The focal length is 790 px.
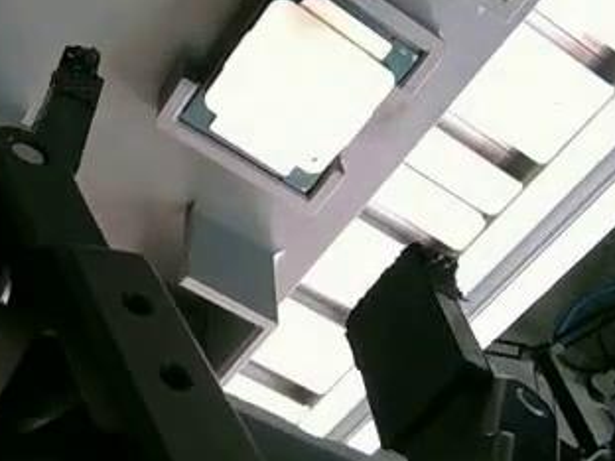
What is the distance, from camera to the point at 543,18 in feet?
0.801

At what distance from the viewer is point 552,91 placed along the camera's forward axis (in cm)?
25.5

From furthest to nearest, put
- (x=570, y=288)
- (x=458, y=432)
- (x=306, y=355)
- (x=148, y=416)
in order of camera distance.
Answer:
(x=570, y=288), (x=306, y=355), (x=458, y=432), (x=148, y=416)

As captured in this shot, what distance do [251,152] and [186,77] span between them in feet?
0.096

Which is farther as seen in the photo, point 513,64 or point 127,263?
point 513,64

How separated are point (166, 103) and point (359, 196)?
0.072 m

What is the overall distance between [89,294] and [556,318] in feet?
4.583

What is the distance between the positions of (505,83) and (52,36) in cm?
13.8

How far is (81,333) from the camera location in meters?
0.080

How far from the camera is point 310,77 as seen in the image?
222 millimetres

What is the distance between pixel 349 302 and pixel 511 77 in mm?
95

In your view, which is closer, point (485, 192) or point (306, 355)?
point (485, 192)

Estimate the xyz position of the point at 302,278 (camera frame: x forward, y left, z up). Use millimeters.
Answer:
(276, 2, -17)

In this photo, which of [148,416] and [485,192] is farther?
[485,192]

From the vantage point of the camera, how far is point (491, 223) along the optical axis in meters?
0.280

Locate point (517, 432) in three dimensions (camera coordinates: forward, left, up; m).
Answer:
(0.108, -0.027, -0.027)

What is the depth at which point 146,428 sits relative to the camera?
0.070 m

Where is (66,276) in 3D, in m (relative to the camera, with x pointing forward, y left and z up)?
(0.084, 0.027, -0.005)

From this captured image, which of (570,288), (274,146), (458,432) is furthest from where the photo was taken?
(570,288)

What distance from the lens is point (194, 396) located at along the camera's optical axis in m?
0.076

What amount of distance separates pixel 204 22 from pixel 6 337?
153 mm

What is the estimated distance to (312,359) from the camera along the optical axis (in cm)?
30.3

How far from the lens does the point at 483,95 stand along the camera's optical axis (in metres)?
0.253
